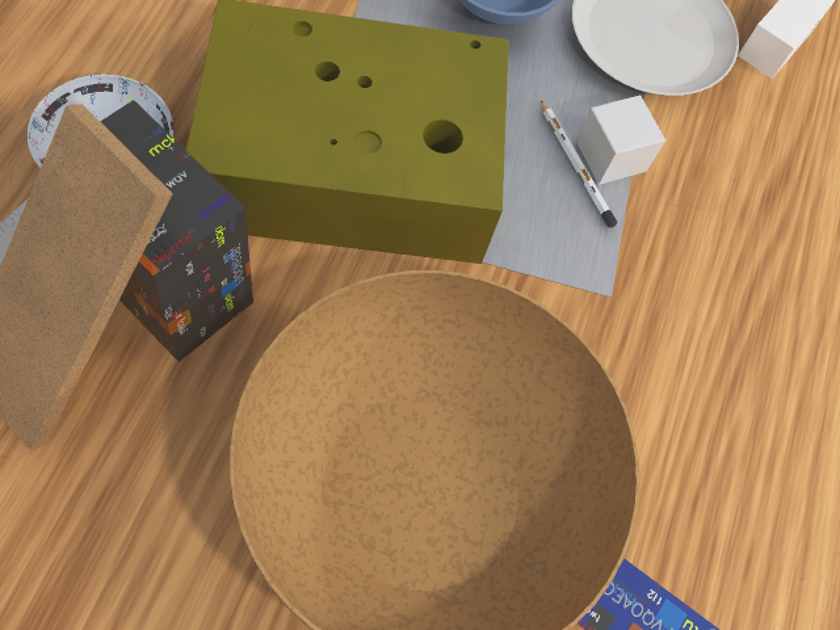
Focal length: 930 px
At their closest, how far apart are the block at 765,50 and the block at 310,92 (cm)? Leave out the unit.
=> 23.3
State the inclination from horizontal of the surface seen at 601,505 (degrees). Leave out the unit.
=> 63
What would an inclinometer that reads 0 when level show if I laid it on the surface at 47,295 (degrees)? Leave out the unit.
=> 53
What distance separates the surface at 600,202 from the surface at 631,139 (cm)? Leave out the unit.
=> 5.2
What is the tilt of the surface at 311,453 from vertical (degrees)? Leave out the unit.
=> 57
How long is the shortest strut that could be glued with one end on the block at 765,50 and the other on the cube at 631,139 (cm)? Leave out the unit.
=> 14.2
